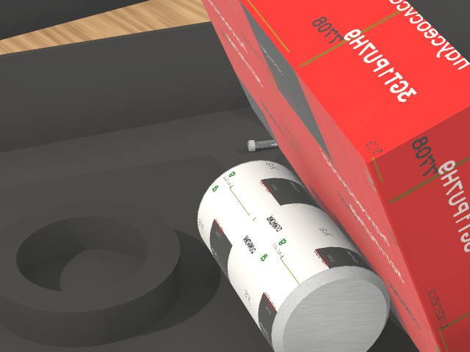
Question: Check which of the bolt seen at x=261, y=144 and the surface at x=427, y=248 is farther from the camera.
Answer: The bolt seen at x=261, y=144

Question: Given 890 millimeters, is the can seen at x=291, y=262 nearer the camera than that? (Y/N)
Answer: Y

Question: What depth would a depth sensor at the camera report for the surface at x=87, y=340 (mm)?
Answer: ~603 millimeters

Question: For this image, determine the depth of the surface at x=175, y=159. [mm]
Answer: ~779 millimeters

